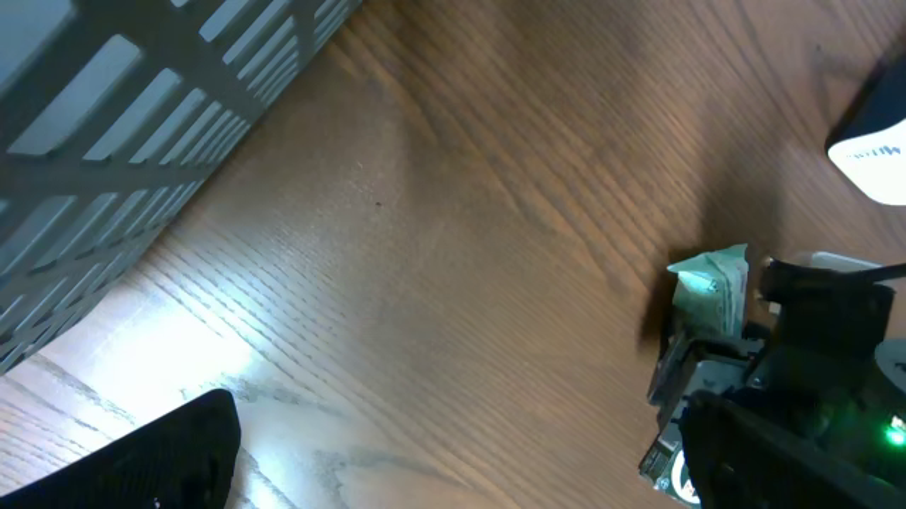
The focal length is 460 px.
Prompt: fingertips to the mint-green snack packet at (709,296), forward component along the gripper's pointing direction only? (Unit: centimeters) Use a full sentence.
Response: Looking down the gripper's axis, the fingertips are behind the mint-green snack packet at (709,296) by 20.6 centimeters.

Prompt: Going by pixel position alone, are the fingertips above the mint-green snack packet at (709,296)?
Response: No.

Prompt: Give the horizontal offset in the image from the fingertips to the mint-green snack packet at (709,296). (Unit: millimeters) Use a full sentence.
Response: The lateral shift required before the jaws line up with the mint-green snack packet at (709,296) is 178 millimeters right.

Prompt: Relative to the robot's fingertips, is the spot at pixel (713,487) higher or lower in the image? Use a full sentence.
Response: The spot at pixel (713,487) is lower in the image.

